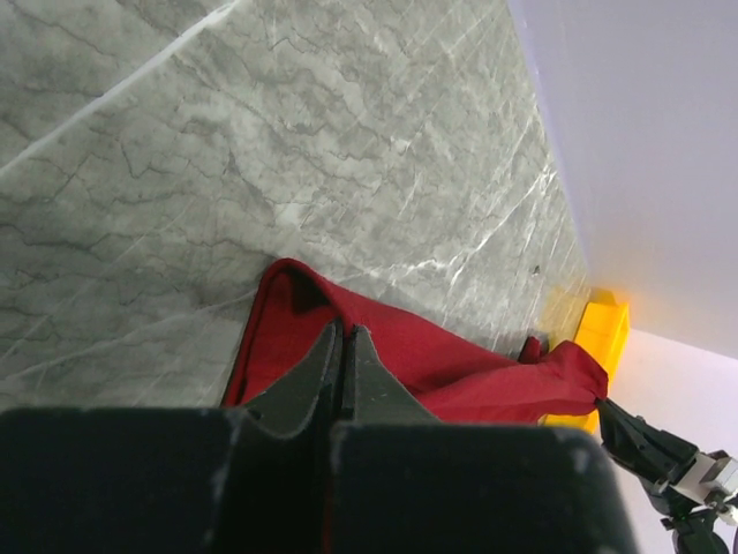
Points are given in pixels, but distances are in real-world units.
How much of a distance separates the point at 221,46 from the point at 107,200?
5.7 centimetres

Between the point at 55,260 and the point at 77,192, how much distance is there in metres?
0.02

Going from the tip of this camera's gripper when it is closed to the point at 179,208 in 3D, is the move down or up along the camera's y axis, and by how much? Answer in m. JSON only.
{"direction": "up", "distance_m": 0.040}

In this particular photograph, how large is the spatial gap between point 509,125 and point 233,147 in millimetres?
232

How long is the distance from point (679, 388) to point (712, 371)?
0.07 metres

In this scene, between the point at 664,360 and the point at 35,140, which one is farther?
the point at 664,360

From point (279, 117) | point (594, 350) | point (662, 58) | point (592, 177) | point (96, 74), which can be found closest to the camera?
point (96, 74)

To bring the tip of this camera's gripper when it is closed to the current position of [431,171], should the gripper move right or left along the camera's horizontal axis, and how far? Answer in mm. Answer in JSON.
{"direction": "right", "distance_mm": 42}

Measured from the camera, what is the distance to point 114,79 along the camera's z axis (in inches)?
4.54

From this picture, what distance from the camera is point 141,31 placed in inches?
4.61

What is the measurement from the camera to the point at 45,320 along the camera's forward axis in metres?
0.12

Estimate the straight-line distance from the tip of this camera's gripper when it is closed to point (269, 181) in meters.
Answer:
0.06

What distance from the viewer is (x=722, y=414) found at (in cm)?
85.1

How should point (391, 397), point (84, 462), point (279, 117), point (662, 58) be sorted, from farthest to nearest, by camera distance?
point (662, 58)
point (279, 117)
point (391, 397)
point (84, 462)

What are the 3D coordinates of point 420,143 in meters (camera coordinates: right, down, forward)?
(0.028, -0.071, 0.235)

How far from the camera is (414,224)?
0.25 meters

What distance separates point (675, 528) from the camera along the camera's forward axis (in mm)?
614

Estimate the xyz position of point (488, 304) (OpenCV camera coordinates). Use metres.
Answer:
(0.103, 0.021, 0.386)

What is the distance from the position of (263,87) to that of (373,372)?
0.346 ft

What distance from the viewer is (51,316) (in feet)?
0.39

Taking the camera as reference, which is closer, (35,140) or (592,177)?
(35,140)

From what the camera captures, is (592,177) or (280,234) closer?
(280,234)

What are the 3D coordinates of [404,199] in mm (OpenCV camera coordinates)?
(19, -42, 238)

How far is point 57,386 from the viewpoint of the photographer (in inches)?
4.92

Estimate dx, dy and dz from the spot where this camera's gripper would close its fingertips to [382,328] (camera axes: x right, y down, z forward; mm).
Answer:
(14, 9, 102)

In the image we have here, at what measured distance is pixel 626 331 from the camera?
0.94 m

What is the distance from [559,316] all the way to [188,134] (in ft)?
1.99
